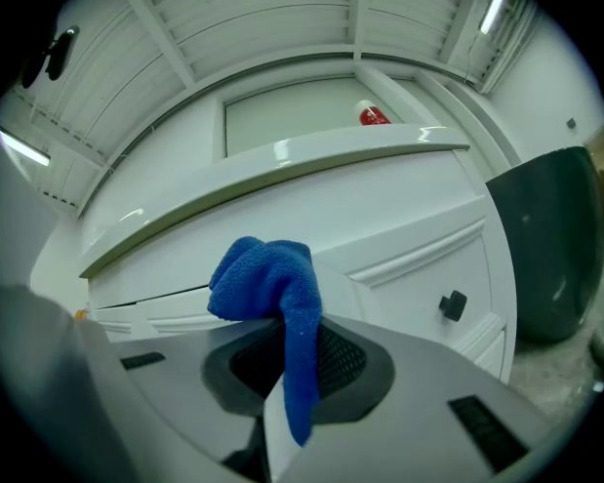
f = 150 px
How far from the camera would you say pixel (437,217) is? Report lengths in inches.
5.3 in
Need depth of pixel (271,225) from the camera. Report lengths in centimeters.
16.3 cm
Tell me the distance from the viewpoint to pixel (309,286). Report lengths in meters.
0.091 m
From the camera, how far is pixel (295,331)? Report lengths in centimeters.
8.5 cm
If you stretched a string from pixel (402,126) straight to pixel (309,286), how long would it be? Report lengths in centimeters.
26.4 cm
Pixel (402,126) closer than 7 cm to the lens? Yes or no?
no
